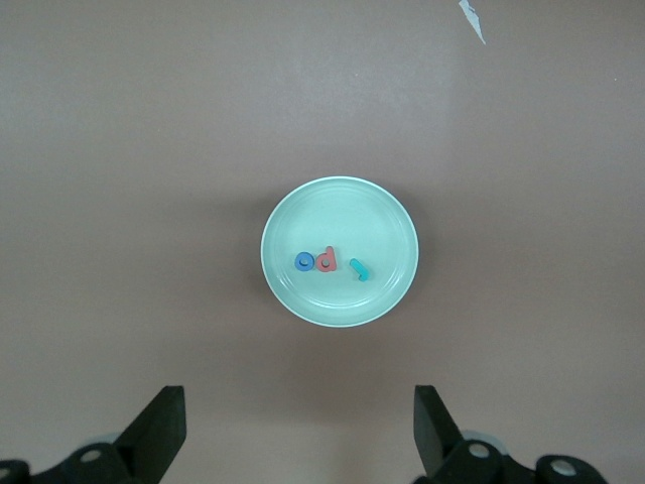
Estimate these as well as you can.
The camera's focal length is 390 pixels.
[INFO] lens-to-surface at x=537, y=374 distance: 22.0 inches
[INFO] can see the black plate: no
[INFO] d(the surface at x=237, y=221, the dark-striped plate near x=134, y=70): dark-striped plate not found
[INFO] farther of the surface at x=298, y=406 and the surface at x=90, y=86: the surface at x=298, y=406
